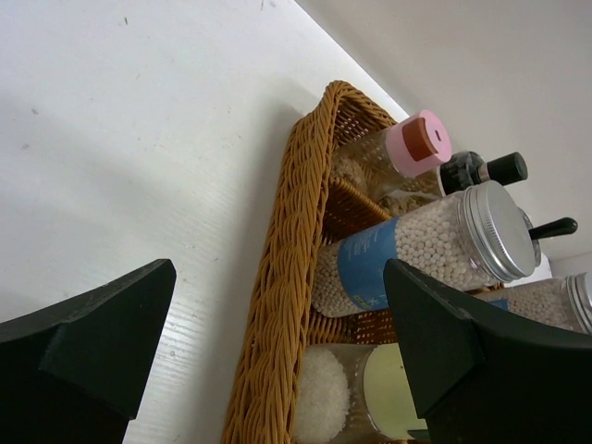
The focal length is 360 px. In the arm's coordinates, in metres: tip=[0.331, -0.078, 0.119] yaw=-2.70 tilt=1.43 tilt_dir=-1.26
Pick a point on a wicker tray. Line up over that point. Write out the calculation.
Wicker tray: at (294, 213)
Spot straight below the gripper: (170, 316)
Offset right in the image: about 0.067 m
Offset up in the image: about 0.080 m
Image right, in the arm's axes = (cos(yaw), sin(yaw)) = (cos(-2.70), sin(-2.70)) = (-0.904, -0.427)
Image up, in the arm's axes = (-sin(yaw), cos(yaw)) = (0.427, -0.904)
Move = offset right * image right + offset up * image up = 0.067 * (-0.904, -0.427) + 0.080 * (0.427, -0.904) = (-0.026, -0.101) m
Target = tip + move = (0.331, -0.078) + (-0.026, -0.101) = (0.305, -0.179) m
Length of the move = sqrt((-0.026)^2 + (-0.101)^2) = 0.104 m
Already lined up (within 0.02 m)? 0.104 >= 0.02, so no
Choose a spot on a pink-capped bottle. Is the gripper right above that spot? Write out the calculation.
Pink-capped bottle: at (407, 153)
Spot straight below the gripper: (170, 316)
Offset right in the image: about 0.129 m
Offset up in the image: about 0.129 m
Image right, in the arm's axes = (cos(yaw), sin(yaw)) = (cos(-2.70), sin(-2.70)) = (-0.904, -0.427)
Image up, in the arm's axes = (-sin(yaw), cos(yaw)) = (0.427, -0.904)
Move = offset right * image right + offset up * image up = 0.129 * (-0.904, -0.427) + 0.129 * (0.427, -0.904) = (-0.062, -0.172) m
Target = tip + move = (0.331, -0.078) + (-0.062, -0.172) = (0.269, -0.250) m
Length of the move = sqrt((-0.062)^2 + (-0.172)^2) = 0.183 m
Lined up (within 0.02 m)? 0.183 >= 0.02, so no
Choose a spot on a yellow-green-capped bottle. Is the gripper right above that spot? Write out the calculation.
Yellow-green-capped bottle: at (356, 393)
Spot straight below the gripper: (170, 316)
Offset right in the image: about 0.077 m
Offset up in the image: about -0.044 m
Image right, in the arm's axes = (cos(yaw), sin(yaw)) = (cos(-2.70), sin(-2.70)) = (-0.904, -0.427)
Image up, in the arm's axes = (-sin(yaw), cos(yaw)) = (0.427, -0.904)
Move = offset right * image right + offset up * image up = 0.077 * (-0.904, -0.427) + (-0.044) * (0.427, -0.904) = (-0.088, 0.007) m
Target = tip + move = (0.331, -0.078) + (-0.088, 0.007) = (0.243, -0.071) m
Length of the move = sqrt((-0.088)^2 + 0.007^2) = 0.088 m
Lined up (within 0.02 m)? 0.088 >= 0.02, so no
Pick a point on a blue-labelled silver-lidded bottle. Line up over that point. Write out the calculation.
Blue-labelled silver-lidded bottle: at (425, 245)
Spot straight below the gripper: (170, 316)
Offset right in the image: about 0.098 m
Offset up in the image: about 0.033 m
Image right, in the arm's axes = (cos(yaw), sin(yaw)) = (cos(-2.70), sin(-2.70)) = (-0.904, -0.427)
Image up, in the arm's axes = (-sin(yaw), cos(yaw)) = (0.427, -0.904)
Move = offset right * image right + offset up * image up = 0.098 * (-0.904, -0.427) + 0.033 * (0.427, -0.904) = (-0.075, -0.072) m
Target = tip + move = (0.331, -0.078) + (-0.075, -0.072) = (0.256, -0.150) m
Length of the move = sqrt((-0.075)^2 + (-0.072)^2) = 0.104 m
Already lined up (within 0.02 m)? 0.104 >= 0.02, so no
